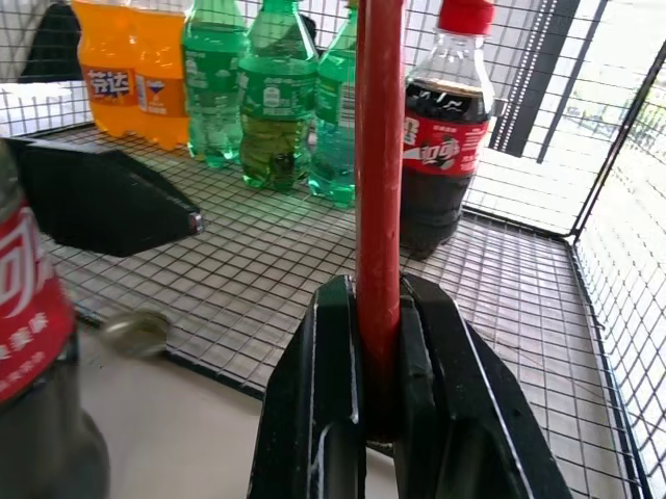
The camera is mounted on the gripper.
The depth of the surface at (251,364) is 0.189 meters.
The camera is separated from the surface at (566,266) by 0.306 meters.
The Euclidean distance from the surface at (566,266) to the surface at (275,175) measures 0.235 meters.
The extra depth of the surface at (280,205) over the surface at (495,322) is 0.087 meters.
